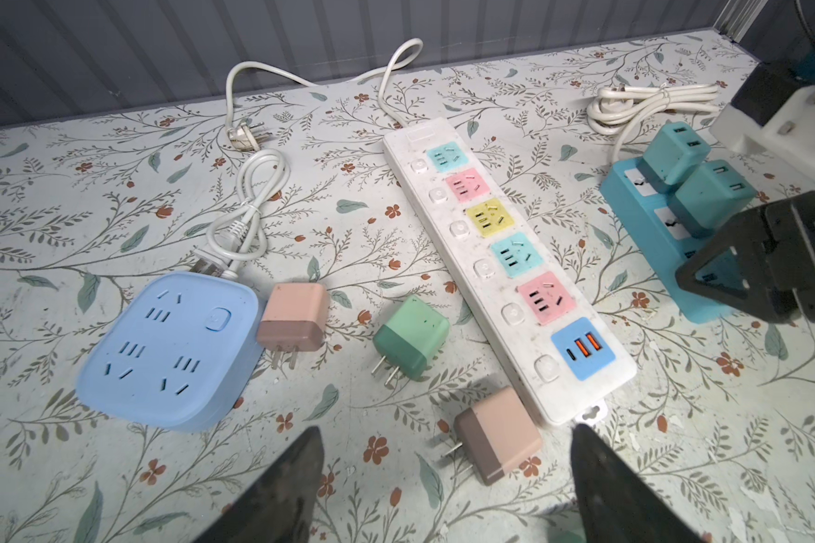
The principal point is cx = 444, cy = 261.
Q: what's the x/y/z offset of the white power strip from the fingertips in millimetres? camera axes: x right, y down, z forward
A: [52, -36, 154]
